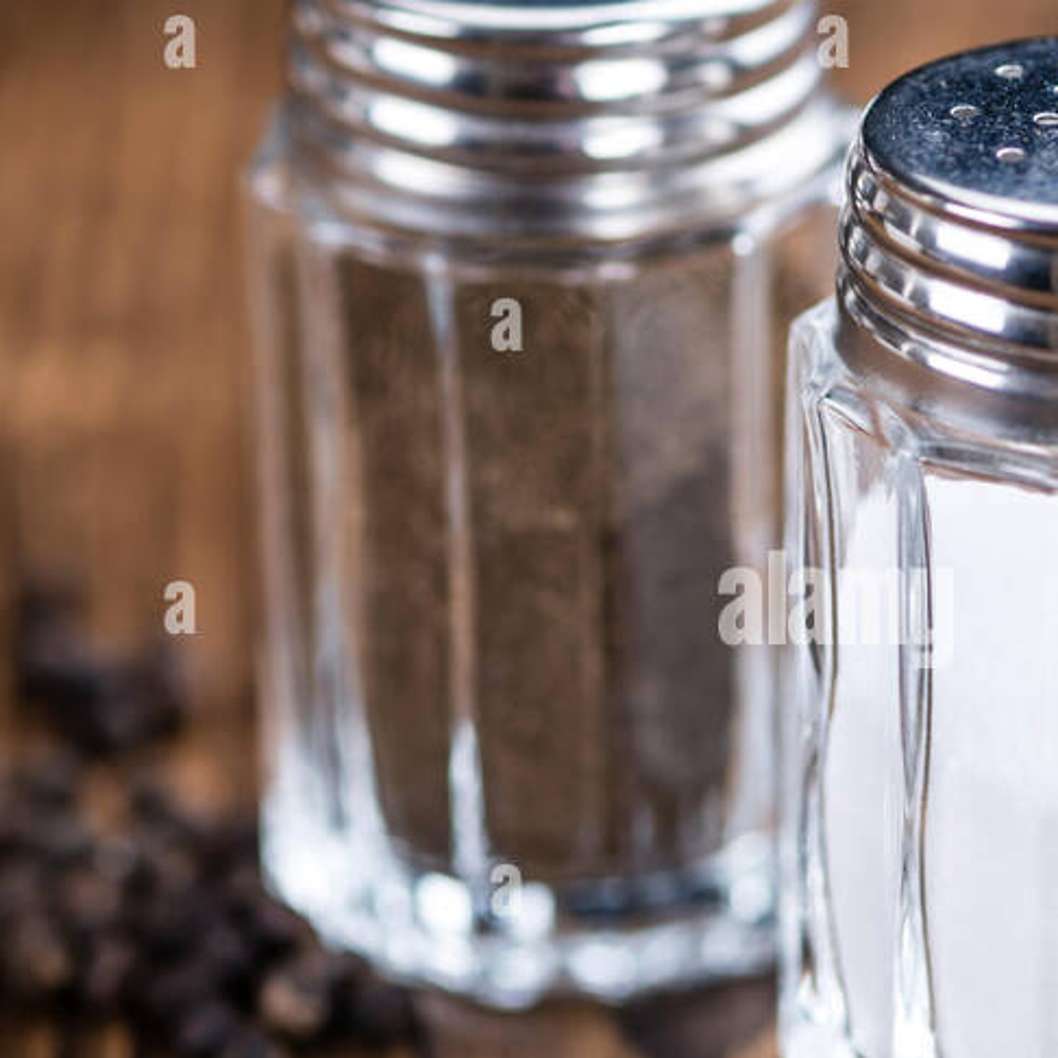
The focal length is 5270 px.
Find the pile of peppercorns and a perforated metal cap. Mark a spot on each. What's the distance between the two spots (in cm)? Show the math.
Pile of peppercorns: at (138, 887), depth: about 36.3 cm
Perforated metal cap: at (560, 40), depth: about 33.0 cm
Difference across the image: about 6.2 cm
Depth difference = 36.3 - 33.0 = 3.3 cm
Total distance = sqrt(difference across the image^2 + depth difference^2) = sqrt(6.2^2 + 3.3^2) = 7.0 cm
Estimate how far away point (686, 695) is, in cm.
34.9
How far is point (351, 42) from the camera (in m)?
0.336
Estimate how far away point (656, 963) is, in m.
0.356
